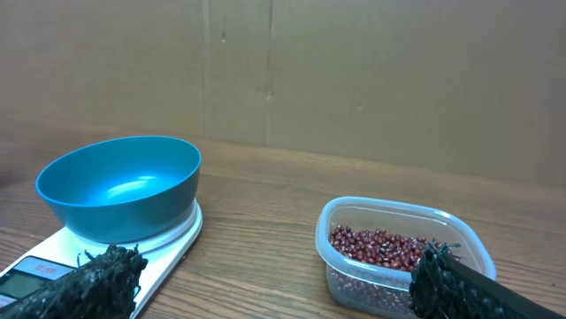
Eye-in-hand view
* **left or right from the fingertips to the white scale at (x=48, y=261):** left
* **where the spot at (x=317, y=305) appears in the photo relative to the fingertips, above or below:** below
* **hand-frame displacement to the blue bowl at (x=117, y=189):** 22.2cm to the left / 12.6cm down / 25.8cm forward
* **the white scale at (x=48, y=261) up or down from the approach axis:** down
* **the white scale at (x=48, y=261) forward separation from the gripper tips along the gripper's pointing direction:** 15.1cm
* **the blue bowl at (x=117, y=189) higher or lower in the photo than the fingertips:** higher
